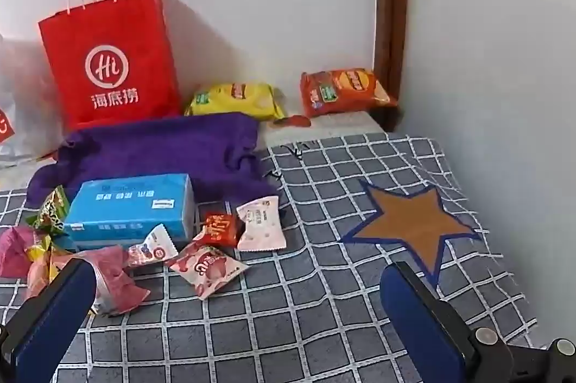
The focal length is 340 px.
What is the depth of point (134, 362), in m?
0.267
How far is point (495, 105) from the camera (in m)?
0.389
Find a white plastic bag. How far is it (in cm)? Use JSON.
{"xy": [1, 107], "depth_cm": 51.4}
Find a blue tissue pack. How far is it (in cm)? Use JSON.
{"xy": [109, 212], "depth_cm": 37.0}
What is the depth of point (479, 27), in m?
0.386
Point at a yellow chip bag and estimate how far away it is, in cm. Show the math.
Position in the image: (254, 99)
Opposite edges: (194, 96), (277, 102)
Span in pixels = sqrt((277 - 194)**2 + (102 - 96)**2) = 83 px
True span ~ 16.3 cm
Distance = focal length * true span / span in pixels = 340 * 16.3 / 83 = 66.8 cm
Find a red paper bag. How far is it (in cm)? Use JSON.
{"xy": [109, 51], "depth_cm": 53.6}
